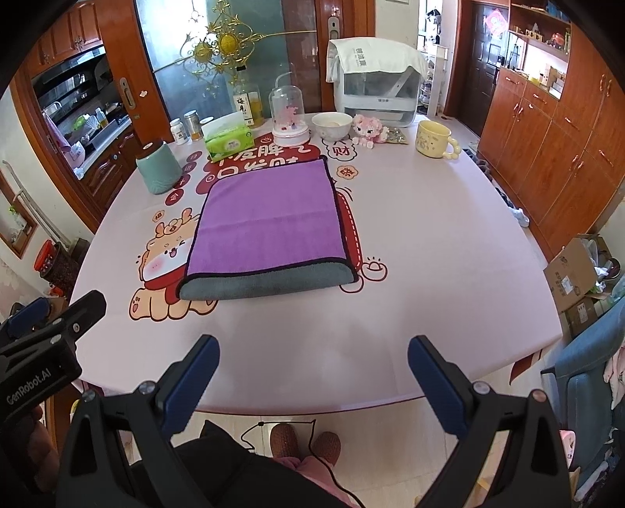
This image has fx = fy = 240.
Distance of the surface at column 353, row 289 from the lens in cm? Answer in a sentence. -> The estimated depth of the surface at column 353, row 289 from the camera is 36.5 cm.
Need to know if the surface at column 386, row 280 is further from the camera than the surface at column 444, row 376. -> yes
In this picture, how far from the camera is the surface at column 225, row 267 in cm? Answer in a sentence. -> Seen from the camera, the surface at column 225, row 267 lies at a depth of 39.5 cm.
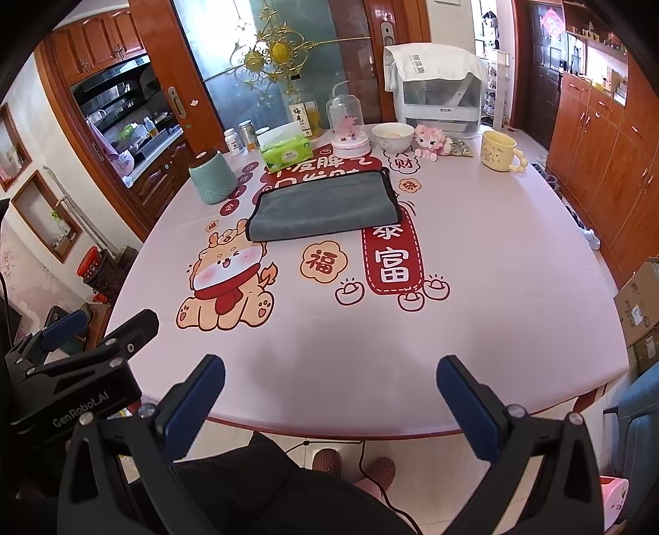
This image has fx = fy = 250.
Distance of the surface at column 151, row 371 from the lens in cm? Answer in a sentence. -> The estimated depth of the surface at column 151, row 371 from the camera is 36.6 cm.
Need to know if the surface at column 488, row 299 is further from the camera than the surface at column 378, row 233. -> no
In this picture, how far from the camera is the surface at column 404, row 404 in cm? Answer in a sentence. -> Seen from the camera, the surface at column 404, row 404 lies at a depth of 27.9 cm.
